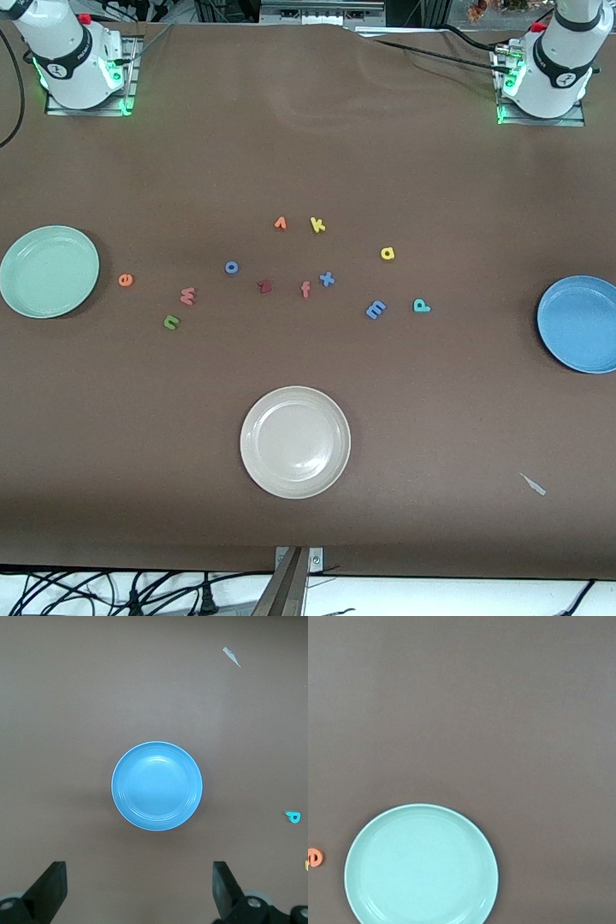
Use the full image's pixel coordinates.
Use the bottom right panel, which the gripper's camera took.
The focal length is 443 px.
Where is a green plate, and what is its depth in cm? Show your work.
Pixel: (421, 877)
Endpoints: (344, 877), (499, 877)
Size in pixels = 499 - 344 = 155 px
Actual size ≈ 20.1 cm
Depth = focal length × actual size / size in pixels = 443 × 20.1 / 155 = 57.4 cm
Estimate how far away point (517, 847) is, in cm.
58.4
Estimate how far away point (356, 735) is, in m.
0.566
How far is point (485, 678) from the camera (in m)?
0.552
